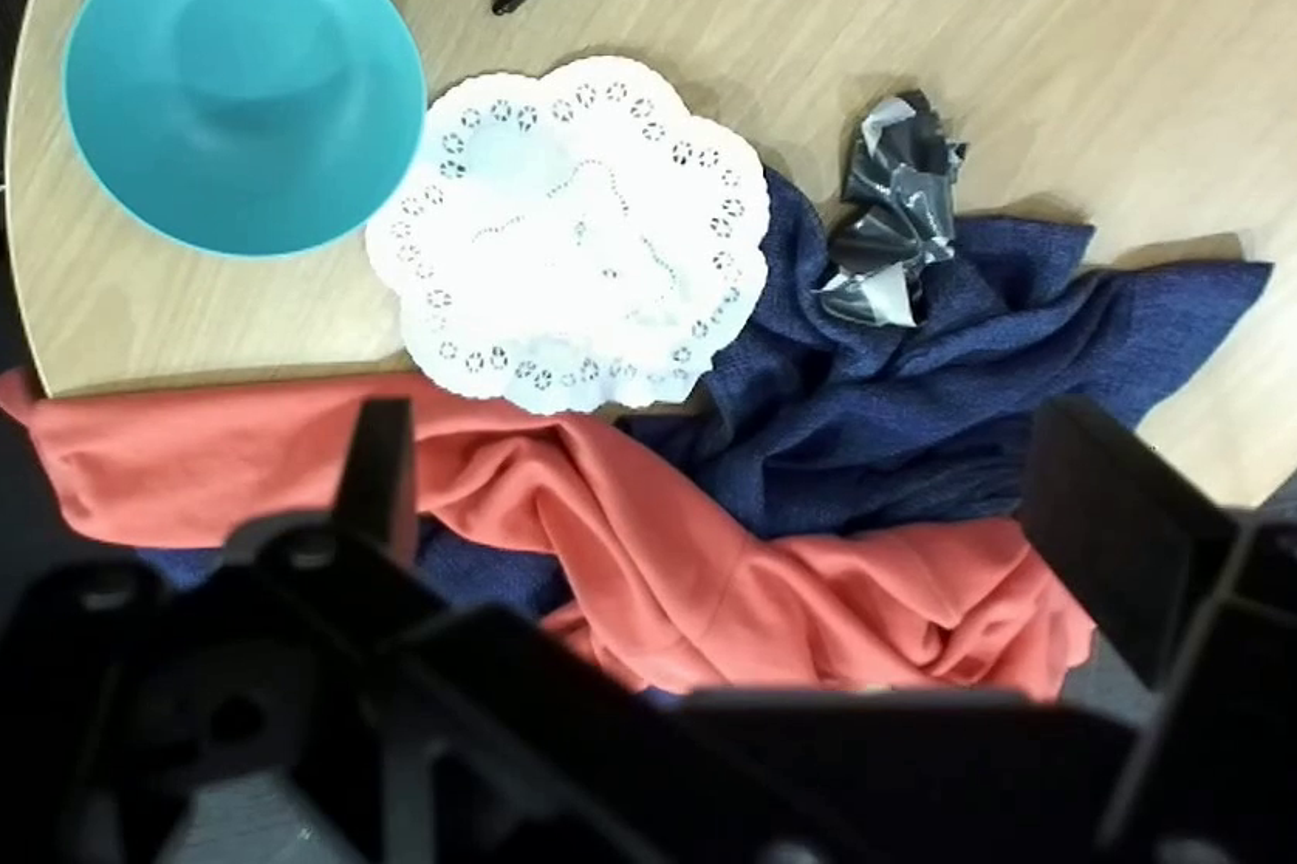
The distance of the round teal bowl at 243,84 from the white doily at 574,219 is about 20 centimetres.
The width of the white doily at 574,219 is 23 centimetres.
